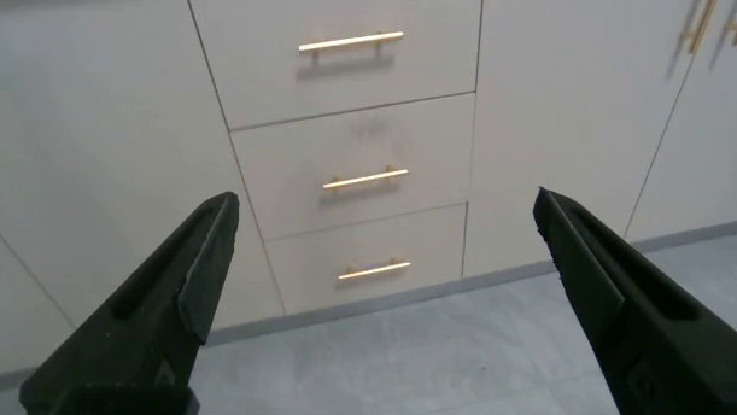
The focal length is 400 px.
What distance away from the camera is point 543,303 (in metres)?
0.93

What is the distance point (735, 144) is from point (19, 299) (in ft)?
4.92

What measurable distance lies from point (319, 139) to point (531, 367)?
2.091 ft

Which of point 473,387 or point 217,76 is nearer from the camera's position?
point 217,76

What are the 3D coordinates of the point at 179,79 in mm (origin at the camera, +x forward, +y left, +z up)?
(543, 264, 180)

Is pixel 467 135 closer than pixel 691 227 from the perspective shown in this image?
Yes

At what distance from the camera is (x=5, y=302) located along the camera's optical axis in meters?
0.71

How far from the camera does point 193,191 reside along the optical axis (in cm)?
65.4

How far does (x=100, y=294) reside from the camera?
2.452ft

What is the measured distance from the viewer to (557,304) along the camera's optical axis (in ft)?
3.07

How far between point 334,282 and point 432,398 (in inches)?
12.14

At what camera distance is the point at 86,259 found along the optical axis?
69.0 centimetres

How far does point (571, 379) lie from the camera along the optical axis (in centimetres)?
80.5

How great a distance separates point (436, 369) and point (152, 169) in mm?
661

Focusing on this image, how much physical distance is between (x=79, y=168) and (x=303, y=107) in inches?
13.94

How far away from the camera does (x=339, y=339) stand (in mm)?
885

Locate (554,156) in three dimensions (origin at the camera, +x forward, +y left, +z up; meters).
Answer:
(0.793, -0.371, 0.103)

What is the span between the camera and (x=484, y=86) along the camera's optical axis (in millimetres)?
663

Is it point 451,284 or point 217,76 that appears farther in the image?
point 451,284

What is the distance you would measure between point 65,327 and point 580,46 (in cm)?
110.1

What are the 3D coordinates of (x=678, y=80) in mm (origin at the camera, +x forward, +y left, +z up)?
(741, -578, 237)
